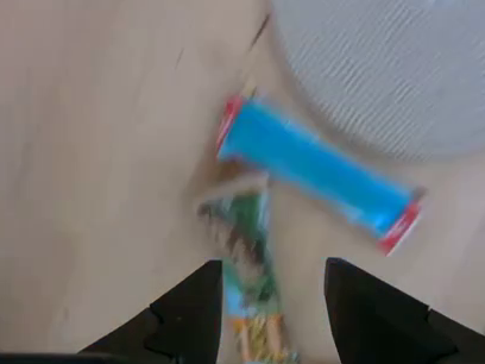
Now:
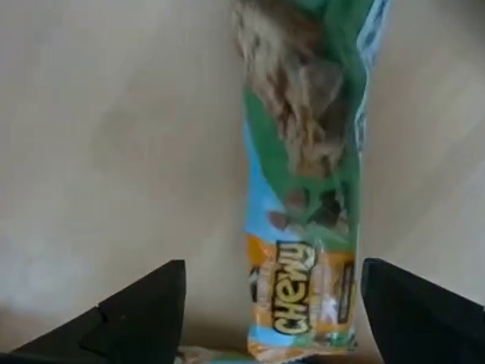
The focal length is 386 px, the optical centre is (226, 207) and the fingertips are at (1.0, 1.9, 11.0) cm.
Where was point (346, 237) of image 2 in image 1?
[275, 306]
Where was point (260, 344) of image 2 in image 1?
out of view
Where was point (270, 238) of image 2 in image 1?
[238, 317]
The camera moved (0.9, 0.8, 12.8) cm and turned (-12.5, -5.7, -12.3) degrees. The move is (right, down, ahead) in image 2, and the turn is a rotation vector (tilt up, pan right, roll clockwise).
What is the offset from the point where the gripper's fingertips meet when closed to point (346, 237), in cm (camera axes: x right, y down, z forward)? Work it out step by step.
In image 1: (275, 306)
Lens distortion: small
With the camera's turn undone = (275, 306) rotated by (12.5, 5.7, 12.3) degrees = (299, 233)
Disparity in x = 299 - 346 = -47 px
Pixels from centre = 299 - 226 = 73 px
Depth = (focal length · move right - pixels from centre · move ahead) / disparity = (386 · 0.9 - 73 · 12.8) / (-47) = (347.4 - 934.4) / (-47) = -587 / (-47) = 12.5 cm
Right of the camera = (x - centre x) · depth / focal length = (346 - 226) · 12.5 / 386 = 3.9 cm
Down from the camera = (y - centre y) · depth / focal length = (237 - 207) · 12.5 / 386 = 1.0 cm
Offset = (right, down, depth) - fingertips = (3.9, 1.0, 12.5) - (1.0, 1.9, 11.0) = (2.9, -0.9, 1.5) cm
Between the fingers? no
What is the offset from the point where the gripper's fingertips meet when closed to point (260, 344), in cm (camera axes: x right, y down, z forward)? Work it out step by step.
In image 1: out of view, so can't triangulate
Depth ≈ 13.2 cm
Right of the camera = (x - centre x) · depth / focal length = (260 - 226) · 13.2 / 386 = 1.2 cm
Down from the camera = (y - centre y) · depth / focal length = (344 - 207) · 13.2 / 386 = 4.7 cm
Offset = (right, down, depth) - fingertips = (1.2, 4.7, 13.2) - (1.0, 1.9, 11.0) = (0.2, 2.8, 2.2) cm
Between the fingers? no
